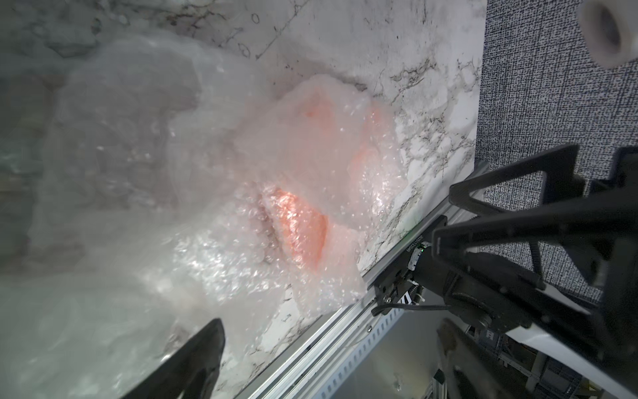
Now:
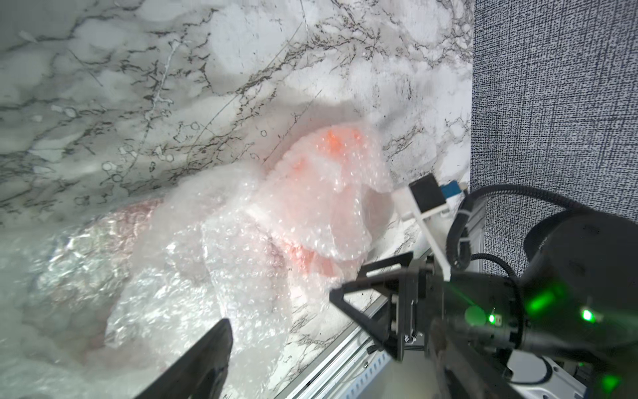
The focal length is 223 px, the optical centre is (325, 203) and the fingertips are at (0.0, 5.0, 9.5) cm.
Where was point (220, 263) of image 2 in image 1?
[194, 185]
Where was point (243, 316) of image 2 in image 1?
[224, 257]
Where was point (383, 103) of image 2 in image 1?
[397, 19]
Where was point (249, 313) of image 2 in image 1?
[233, 256]
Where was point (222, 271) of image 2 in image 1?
[196, 195]
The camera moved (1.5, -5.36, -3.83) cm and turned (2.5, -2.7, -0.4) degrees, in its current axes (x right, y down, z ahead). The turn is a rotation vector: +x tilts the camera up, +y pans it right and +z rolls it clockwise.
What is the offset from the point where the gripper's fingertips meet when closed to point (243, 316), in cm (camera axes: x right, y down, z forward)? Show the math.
Same point in image 1: (224, 257)
Lens distortion: small, but non-square pixels can throw off triangulation
Depth ≈ 17.3 cm
Right of the camera ≈ -6.4 cm
Down from the camera ≈ 8.2 cm
Offset = (right, down, depth) - fingertips = (-6.4, 8.2, 17.3) - (0.0, 5.0, 9.5) = (-6.4, 3.2, 7.8) cm
If I closed now, would that point be between the fingertips? no
